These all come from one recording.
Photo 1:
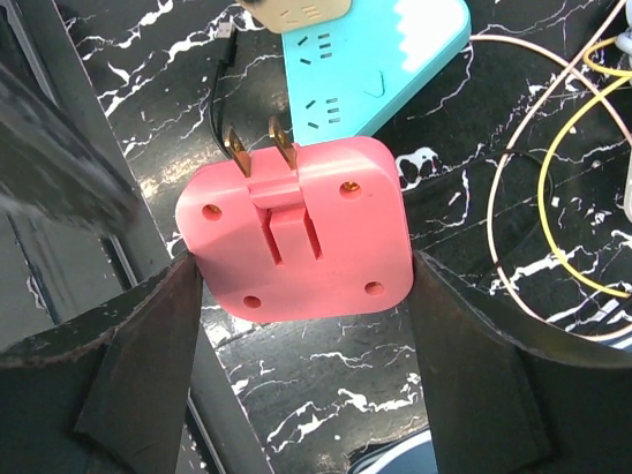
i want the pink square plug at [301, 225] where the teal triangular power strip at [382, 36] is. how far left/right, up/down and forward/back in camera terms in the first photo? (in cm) right by 4.6 centimeters, then up by 10.7 centimeters, then forward by 15.0 centimeters
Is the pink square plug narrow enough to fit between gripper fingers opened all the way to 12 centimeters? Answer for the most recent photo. yes
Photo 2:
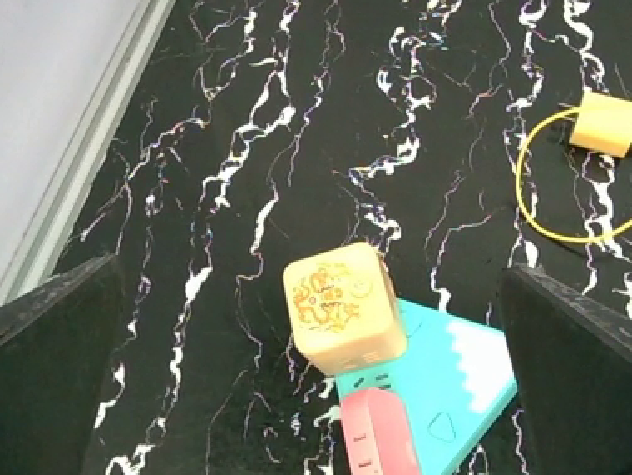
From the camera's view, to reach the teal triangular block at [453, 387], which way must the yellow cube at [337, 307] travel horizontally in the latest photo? right
